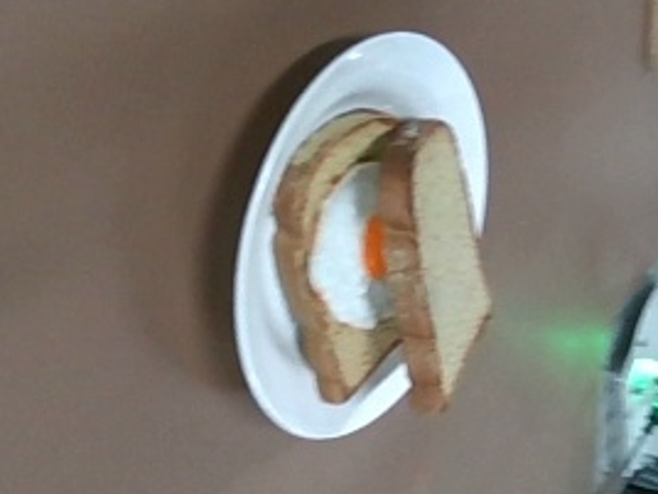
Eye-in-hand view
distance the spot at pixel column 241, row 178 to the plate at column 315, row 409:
5 inches
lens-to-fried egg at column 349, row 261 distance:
20 inches
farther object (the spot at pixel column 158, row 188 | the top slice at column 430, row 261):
the top slice at column 430, row 261
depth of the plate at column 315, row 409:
21 inches
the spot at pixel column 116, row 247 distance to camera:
16 inches
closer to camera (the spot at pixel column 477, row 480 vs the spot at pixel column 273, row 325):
the spot at pixel column 273, row 325
